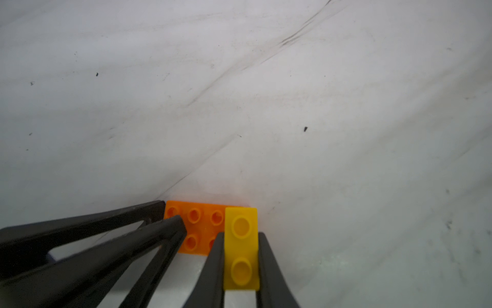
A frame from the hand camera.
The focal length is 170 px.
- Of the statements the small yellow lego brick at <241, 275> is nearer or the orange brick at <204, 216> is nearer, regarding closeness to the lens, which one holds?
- The small yellow lego brick is nearer
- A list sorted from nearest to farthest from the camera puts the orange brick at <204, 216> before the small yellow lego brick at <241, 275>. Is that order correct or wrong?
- Wrong
